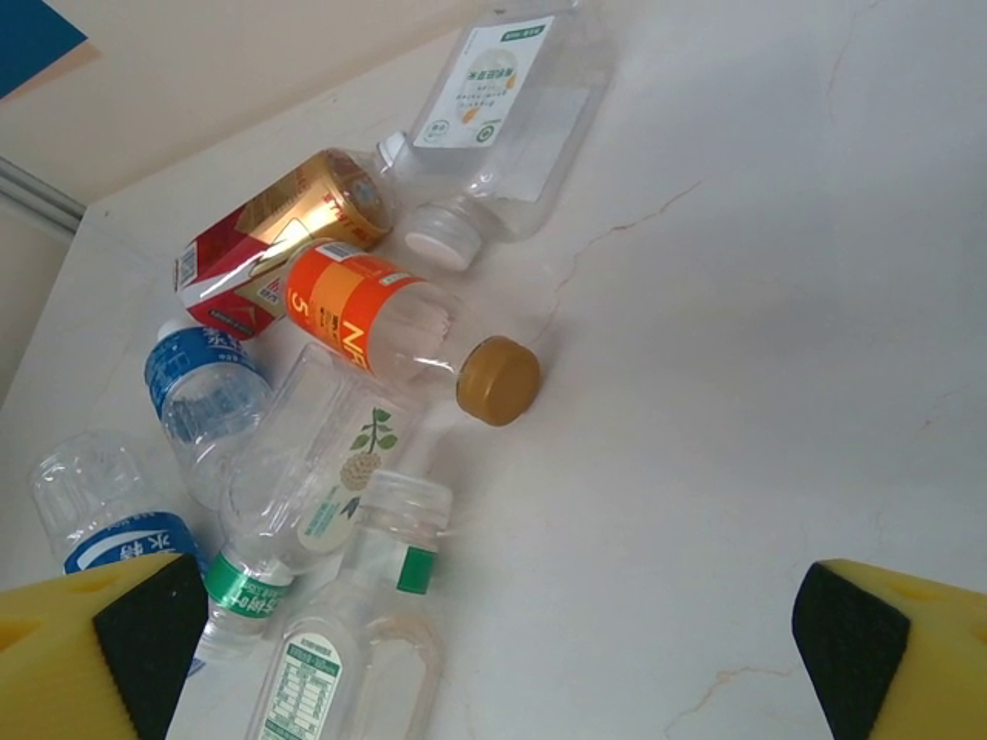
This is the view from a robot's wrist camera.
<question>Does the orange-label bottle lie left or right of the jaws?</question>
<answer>Left.</answer>
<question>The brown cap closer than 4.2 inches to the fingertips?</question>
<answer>Nope.</answer>
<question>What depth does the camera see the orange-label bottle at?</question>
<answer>12.4 inches.</answer>
